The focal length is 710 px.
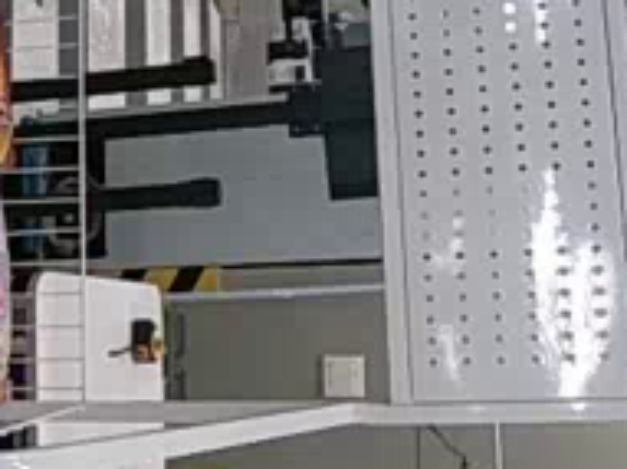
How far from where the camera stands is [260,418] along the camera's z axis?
44.4 centimetres

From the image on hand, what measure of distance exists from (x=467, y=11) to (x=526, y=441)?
4.968 ft

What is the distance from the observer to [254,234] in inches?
81.95

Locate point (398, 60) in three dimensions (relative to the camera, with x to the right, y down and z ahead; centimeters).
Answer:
(6.5, -13.7, 57.2)

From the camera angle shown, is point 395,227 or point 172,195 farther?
point 172,195

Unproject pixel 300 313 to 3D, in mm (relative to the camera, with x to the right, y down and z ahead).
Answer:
(-45, 233, 2105)

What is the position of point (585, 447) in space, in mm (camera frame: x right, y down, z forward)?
(665, 529, 1822)

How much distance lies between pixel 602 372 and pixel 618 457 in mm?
1446

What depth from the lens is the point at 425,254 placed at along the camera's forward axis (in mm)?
546

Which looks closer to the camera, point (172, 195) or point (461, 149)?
point (461, 149)

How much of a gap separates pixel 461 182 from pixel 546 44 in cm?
12.7

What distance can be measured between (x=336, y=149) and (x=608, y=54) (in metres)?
0.990

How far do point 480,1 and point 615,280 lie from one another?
0.236 meters

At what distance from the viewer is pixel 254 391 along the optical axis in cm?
208.8

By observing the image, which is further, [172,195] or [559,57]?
[172,195]

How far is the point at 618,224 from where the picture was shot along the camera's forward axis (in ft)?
1.766

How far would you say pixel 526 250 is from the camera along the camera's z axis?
21.28 inches

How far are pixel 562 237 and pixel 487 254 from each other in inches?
2.14

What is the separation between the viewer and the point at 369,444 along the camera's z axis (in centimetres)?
202.8

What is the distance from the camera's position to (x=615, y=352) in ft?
1.716

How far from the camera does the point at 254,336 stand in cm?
211.1
